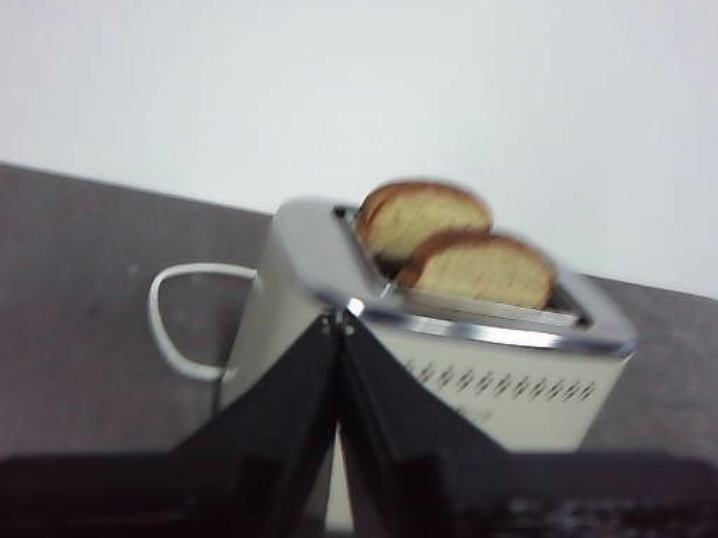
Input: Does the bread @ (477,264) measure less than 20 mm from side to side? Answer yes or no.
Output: no
